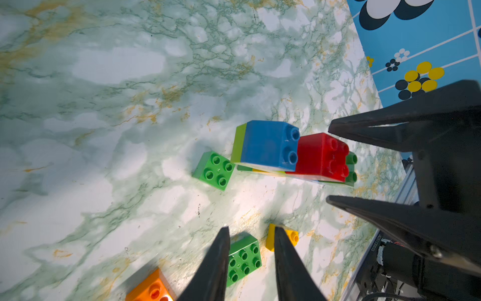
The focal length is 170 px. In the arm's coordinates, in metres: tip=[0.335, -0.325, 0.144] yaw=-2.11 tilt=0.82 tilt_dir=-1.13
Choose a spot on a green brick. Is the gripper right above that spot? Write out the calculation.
Green brick: at (214, 169)
Where the gripper would land: (193, 204)
Error right in the picture: about 0.010 m
Error up in the picture: about 0.038 m
Picture right, in the arm's axes = (cos(yaw), sin(yaw)) = (cos(-2.11), sin(-2.11)) = (-0.513, -0.858)
Picture up, in the arm's axes = (-sin(yaw), cos(yaw)) = (0.858, -0.513)
Move = error right * picture right + error up * picture up = 0.010 * (-0.513, -0.858) + 0.038 * (0.858, -0.513) = (0.027, -0.028) m
New position = tip + move = (0.335, -0.325) + (0.027, -0.028) = (0.362, -0.353) m
Distance to move = sqrt(0.027^2 + (-0.028)^2) = 0.039 m
Lined up (within 0.02 m)? 0.039 >= 0.02, so no
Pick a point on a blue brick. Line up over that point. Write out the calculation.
Blue brick: at (271, 138)
Where the gripper would land: (193, 204)
Error right in the picture: about 0.022 m
Error up in the picture: about 0.056 m
Picture right, in the arm's axes = (cos(yaw), sin(yaw)) = (cos(-2.11), sin(-2.11)) = (-0.513, -0.858)
Picture up, in the arm's axes = (-sin(yaw), cos(yaw)) = (0.858, -0.513)
Move = error right * picture right + error up * picture up = 0.022 * (-0.513, -0.858) + 0.056 * (0.858, -0.513) = (0.037, -0.048) m
New position = tip + move = (0.335, -0.325) + (0.037, -0.048) = (0.372, -0.373) m
Distance to move = sqrt(0.037^2 + (-0.048)^2) = 0.061 m
Lined up before moving (within 0.02 m)? 0.061 >= 0.02, so no
